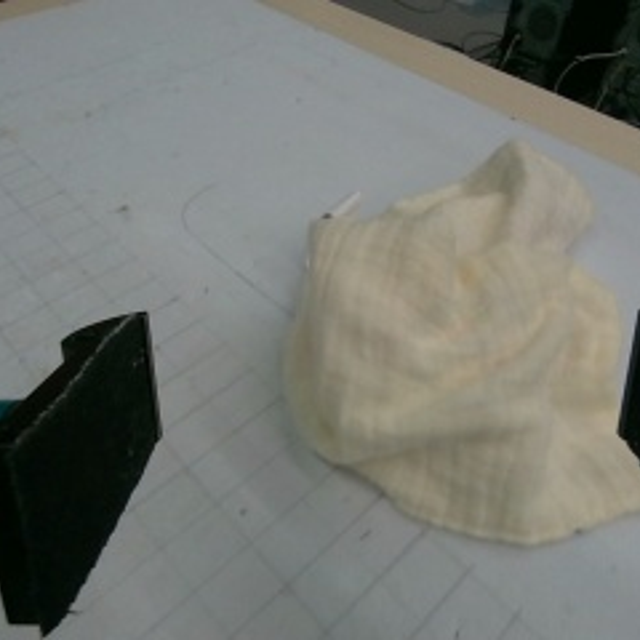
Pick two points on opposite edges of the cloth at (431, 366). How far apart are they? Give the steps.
Actual size ≈ 14.3 cm
Opposite edges: (288, 402), (616, 320)
Apparent size = √((616 − 288)² + (402 − 320)²) = 338 px
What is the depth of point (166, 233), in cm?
31.1
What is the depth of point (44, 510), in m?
0.067
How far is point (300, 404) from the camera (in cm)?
22.3
